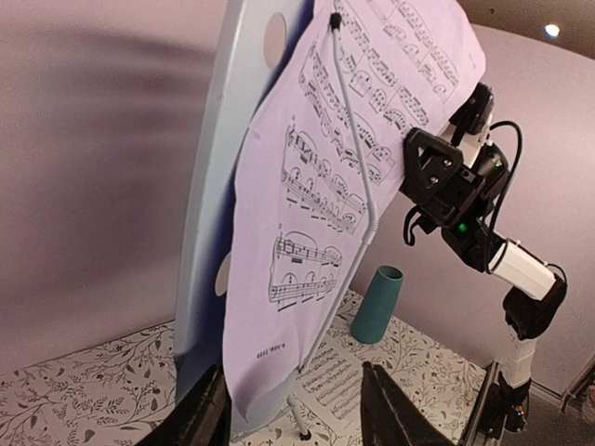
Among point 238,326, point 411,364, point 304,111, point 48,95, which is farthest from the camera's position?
point 411,364

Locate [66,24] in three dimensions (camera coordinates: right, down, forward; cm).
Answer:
(-34.5, -29.4, 33.1)

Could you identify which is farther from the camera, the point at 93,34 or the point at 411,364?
the point at 411,364

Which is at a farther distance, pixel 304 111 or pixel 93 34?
pixel 93 34

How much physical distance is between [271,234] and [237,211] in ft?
0.093

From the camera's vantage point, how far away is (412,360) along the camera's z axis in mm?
775

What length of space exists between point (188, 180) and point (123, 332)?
393mm

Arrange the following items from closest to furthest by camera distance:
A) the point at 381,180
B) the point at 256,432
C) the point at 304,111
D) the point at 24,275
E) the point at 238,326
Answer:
the point at 238,326 < the point at 304,111 < the point at 381,180 < the point at 24,275 < the point at 256,432

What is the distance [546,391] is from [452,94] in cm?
100.8

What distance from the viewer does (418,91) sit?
21.5 centimetres

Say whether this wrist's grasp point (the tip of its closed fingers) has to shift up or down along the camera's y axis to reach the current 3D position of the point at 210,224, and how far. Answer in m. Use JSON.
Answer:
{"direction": "up", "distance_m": 0.050}

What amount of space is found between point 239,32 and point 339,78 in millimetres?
103

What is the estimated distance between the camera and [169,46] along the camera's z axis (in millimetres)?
481

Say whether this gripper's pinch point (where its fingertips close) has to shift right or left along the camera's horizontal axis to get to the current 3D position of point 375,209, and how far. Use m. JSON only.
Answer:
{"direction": "right", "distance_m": 0.064}

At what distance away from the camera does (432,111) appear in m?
0.236

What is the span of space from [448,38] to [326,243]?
0.606 ft

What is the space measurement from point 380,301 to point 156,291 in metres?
0.549

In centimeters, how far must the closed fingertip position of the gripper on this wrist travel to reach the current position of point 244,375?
2.1

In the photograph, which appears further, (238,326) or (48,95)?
(48,95)

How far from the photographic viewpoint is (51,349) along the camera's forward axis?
502 mm

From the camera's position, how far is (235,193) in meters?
0.096

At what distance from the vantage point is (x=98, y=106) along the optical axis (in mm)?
434

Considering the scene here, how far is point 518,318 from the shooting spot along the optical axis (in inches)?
17.86

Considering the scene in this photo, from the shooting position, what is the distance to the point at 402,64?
0.194 meters

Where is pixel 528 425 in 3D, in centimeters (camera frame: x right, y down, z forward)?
(61.9, 54.6, 55.5)

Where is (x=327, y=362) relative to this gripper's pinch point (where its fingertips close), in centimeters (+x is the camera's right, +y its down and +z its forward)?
(8.2, 30.4, 63.4)

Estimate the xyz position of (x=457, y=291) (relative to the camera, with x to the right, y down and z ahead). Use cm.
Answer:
(49.7, 22.1, 86.3)
